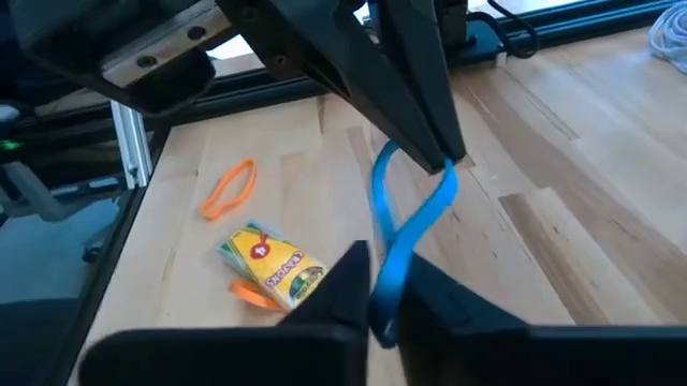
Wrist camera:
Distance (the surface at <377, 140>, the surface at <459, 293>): 29.2 cm.
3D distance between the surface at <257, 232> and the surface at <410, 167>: 14.6 cm.
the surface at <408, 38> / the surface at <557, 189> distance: 23.7 cm.
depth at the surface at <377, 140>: 35.3 cm.
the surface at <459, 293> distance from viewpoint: 7.0 cm.
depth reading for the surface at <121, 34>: 11.4 cm.
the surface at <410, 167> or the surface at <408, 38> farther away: The surface at <410, 167>.
